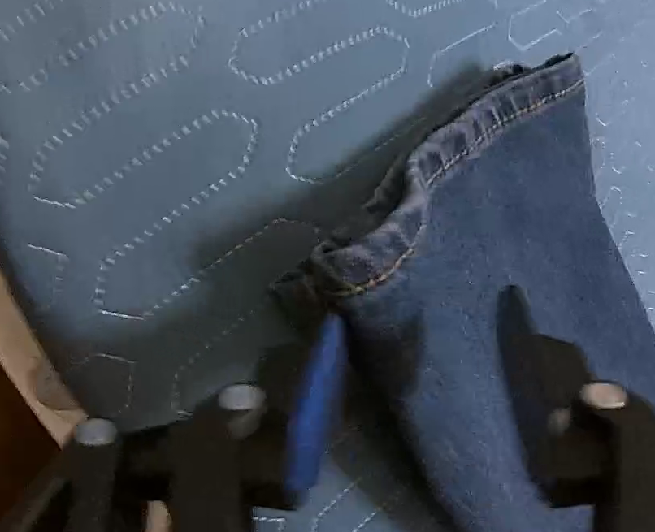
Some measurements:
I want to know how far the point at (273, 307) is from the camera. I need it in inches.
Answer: The range from the camera to the point at (273, 307) is 5.1 in.
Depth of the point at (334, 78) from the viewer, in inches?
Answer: The depth of the point at (334, 78) is 5.5 in.
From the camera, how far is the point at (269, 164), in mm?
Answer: Measured from the camera, the point at (269, 164) is 128 mm away.
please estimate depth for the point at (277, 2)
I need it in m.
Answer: The point at (277, 2) sits 0.126 m from the camera.
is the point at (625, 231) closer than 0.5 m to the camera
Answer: yes
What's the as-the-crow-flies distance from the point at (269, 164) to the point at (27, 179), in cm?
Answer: The point at (27, 179) lies at a distance from the point at (269, 164) of about 6.2 cm.
